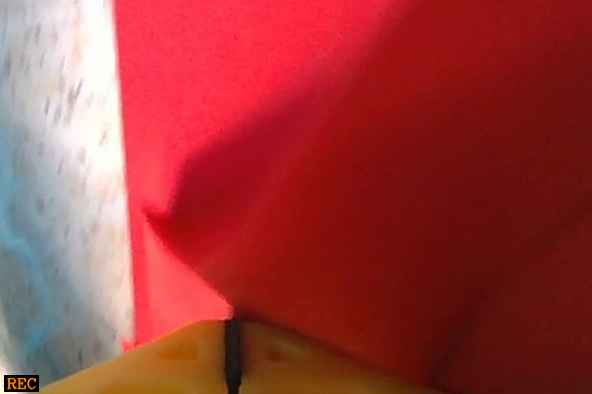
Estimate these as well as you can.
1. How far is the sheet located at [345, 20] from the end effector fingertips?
About 5.6cm straight-line.
